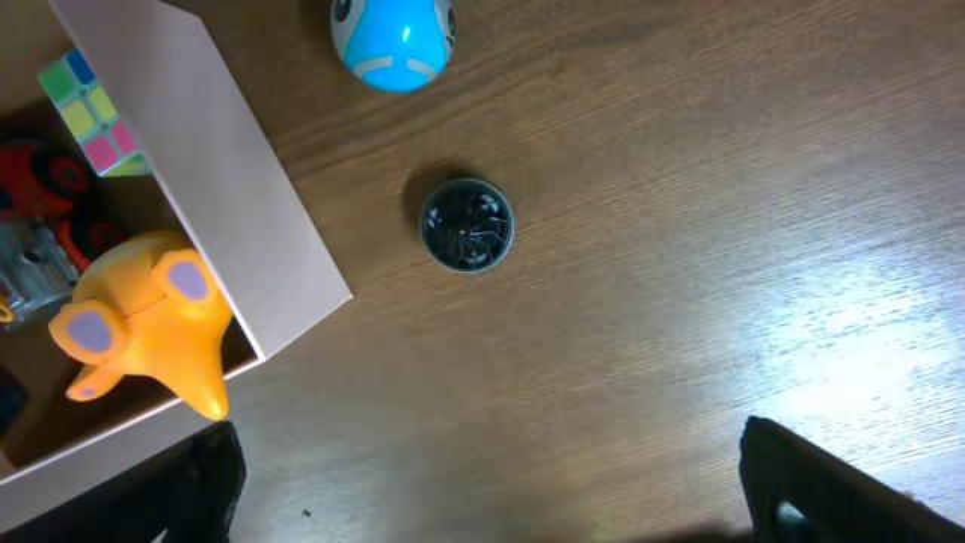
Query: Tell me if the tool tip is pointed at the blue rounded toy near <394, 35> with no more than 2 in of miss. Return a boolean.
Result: False
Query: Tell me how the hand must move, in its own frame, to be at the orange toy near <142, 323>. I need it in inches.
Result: 6.0 in to the left, 1.6 in down, 4.6 in forward
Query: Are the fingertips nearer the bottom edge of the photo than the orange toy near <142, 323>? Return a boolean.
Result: True
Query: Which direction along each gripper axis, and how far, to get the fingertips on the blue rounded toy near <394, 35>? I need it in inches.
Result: 1.5 in to the left, 3.0 in up, 6.7 in forward
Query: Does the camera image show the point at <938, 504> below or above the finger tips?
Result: Below
